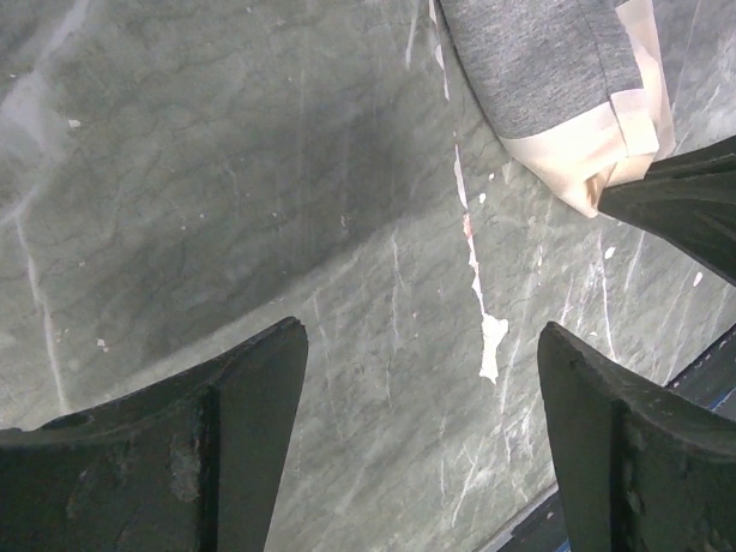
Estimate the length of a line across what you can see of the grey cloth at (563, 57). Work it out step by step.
Actual size ≈ 6.0 cm
Endpoints: (460, 57), (633, 57)
Apparent size = 633 − 460 = 173 px
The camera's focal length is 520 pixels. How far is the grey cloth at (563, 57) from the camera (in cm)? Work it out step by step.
Distance = focal length × actual size ÷ apparent size = 520 × 6.0 ÷ 173 = 18.0 cm
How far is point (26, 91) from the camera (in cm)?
11.3
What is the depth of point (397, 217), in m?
0.18
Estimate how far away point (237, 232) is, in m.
0.15
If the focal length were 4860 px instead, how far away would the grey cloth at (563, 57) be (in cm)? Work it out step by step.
Distance = focal length × actual size ÷ apparent size = 4860 × 6.0 ÷ 173 = 168.6 cm
